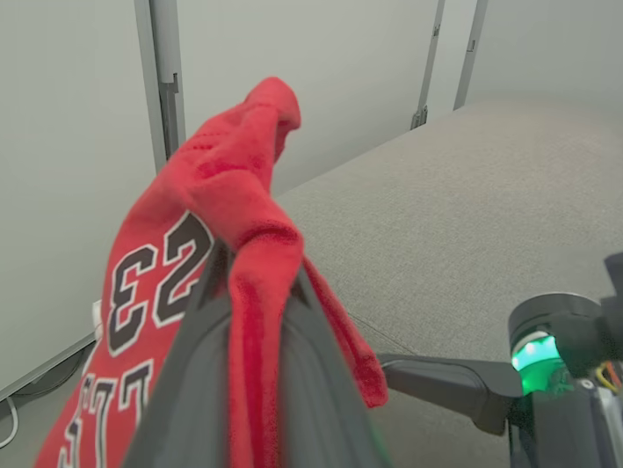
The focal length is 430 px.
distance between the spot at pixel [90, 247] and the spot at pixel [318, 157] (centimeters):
66.1
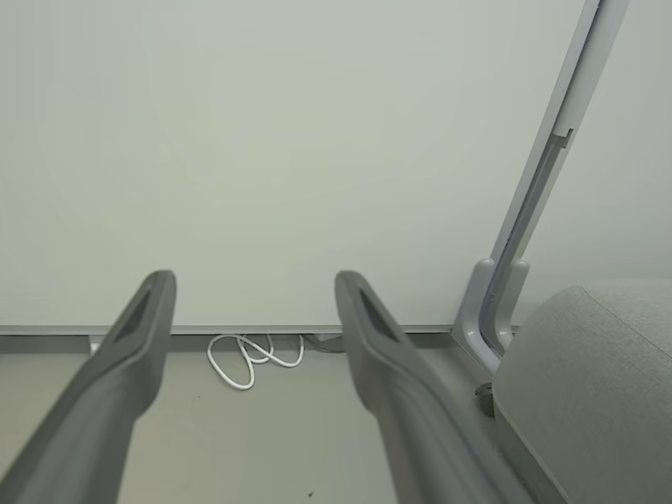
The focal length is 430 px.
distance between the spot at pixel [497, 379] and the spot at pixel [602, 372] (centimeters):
19.7
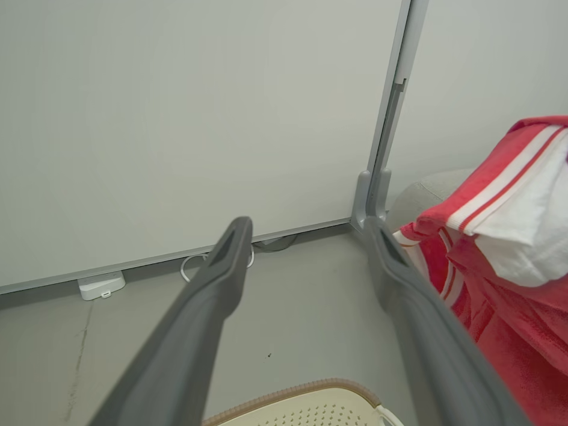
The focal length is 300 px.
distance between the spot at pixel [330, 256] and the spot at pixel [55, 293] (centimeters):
70.1
